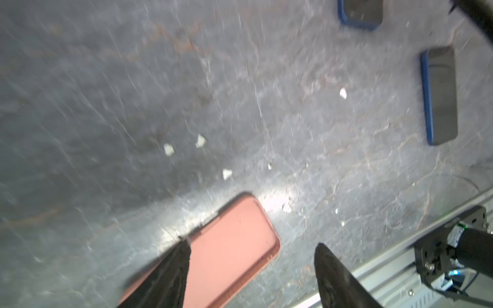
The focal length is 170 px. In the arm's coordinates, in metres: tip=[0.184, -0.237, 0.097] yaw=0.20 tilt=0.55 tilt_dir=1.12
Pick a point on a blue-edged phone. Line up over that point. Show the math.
Blue-edged phone: pixel (440, 96)
Going straight down, the gripper lands at: (219, 200)
Offset right in the image ≈ 0.358 m
Offset up in the image ≈ 0.129 m
Image right, in the arm's axes = (cos(yaw), sin(yaw)) = (cos(0.20), sin(0.20)) = (0.980, 0.199)
Image up, in the arm's axes = (-sin(yaw), cos(yaw)) = (-0.199, 0.980)
Move = offset right × image right + offset up × image up = 0.358 × (0.980, 0.199) + 0.129 × (-0.199, 0.980) = (0.325, 0.198) m
Goal = tip + move = (0.184, -0.237) + (0.325, 0.198) = (0.509, -0.039) m
Length of the move = √(0.325² + 0.198²) = 0.381 m
Lined up before the move (within 0.02 m)? 0.381 ≥ 0.02, so no
